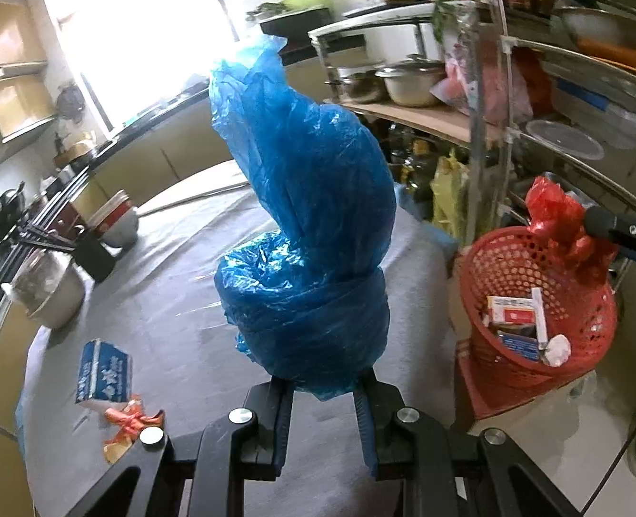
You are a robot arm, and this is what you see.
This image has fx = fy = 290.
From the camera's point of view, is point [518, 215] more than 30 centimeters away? yes
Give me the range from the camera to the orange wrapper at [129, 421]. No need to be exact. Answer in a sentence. The orange wrapper at [129, 421] appears at a camera distance of 22 centimeters.
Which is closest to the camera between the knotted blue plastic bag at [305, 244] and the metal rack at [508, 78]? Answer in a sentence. Out of the knotted blue plastic bag at [305, 244] and the metal rack at [508, 78], closest to the camera is the knotted blue plastic bag.
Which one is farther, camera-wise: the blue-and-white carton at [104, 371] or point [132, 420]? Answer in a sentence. Comparing point [132, 420] and the blue-and-white carton at [104, 371], the more distant object is the blue-and-white carton at [104, 371].
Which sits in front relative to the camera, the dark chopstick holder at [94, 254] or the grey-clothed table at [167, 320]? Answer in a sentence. Comparing how far the dark chopstick holder at [94, 254] and the grey-clothed table at [167, 320] are from the camera, the nearer is the grey-clothed table.
